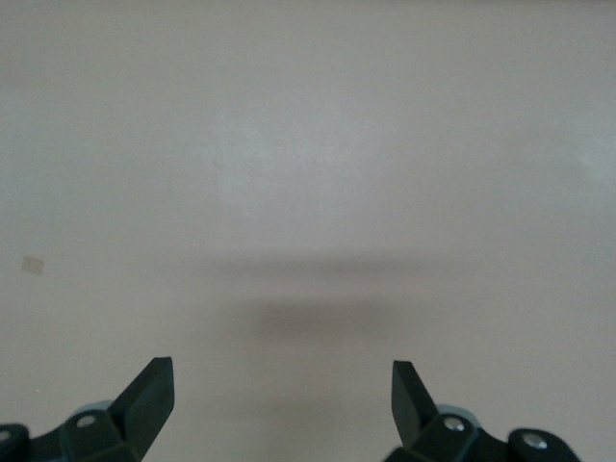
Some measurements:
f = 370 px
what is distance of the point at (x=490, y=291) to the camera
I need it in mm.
That's 570 mm.

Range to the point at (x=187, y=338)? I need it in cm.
The depth is 56.2 cm.

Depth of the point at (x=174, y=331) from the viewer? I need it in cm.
About 56.0 cm.

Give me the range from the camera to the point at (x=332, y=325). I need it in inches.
I'd say 22.3 in.

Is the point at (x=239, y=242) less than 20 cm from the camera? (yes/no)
No.

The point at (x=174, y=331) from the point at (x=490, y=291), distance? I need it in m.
About 0.486 m, straight-line.

